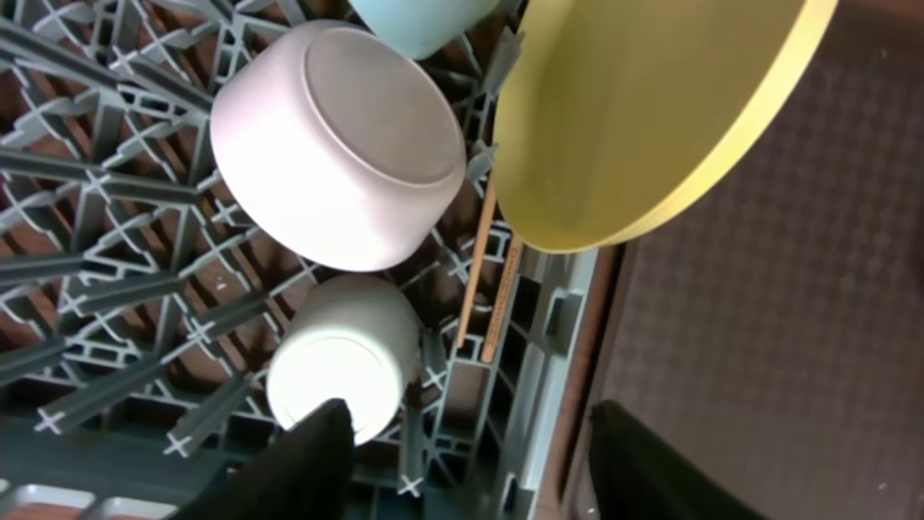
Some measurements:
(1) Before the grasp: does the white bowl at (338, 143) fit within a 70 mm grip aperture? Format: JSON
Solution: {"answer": false}
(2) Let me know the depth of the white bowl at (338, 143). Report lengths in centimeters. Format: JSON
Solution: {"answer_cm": 17.6}
